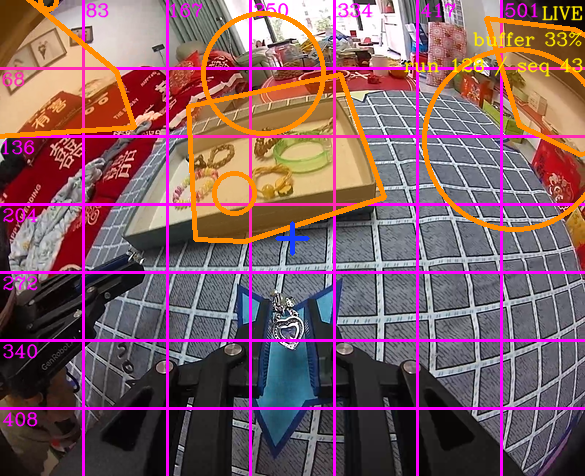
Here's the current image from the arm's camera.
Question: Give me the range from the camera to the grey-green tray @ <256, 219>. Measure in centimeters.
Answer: 20.2 centimetres

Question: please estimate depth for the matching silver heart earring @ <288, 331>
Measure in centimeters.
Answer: 12.0 centimetres

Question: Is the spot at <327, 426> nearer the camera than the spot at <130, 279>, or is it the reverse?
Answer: The spot at <327, 426>

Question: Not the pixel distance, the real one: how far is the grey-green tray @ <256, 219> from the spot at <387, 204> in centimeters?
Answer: 12.4 centimetres

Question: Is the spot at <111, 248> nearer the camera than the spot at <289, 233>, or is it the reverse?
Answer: The spot at <289, 233>

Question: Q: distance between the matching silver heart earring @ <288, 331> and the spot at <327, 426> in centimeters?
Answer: 7.6 centimetres

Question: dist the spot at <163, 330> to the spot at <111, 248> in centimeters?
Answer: 21.8 centimetres

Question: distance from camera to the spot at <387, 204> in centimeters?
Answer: 19.4 centimetres

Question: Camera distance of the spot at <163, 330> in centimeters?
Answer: 18.4 centimetres

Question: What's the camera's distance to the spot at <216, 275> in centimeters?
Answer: 20.1 centimetres

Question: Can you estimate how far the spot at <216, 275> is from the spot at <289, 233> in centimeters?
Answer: 7.8 centimetres

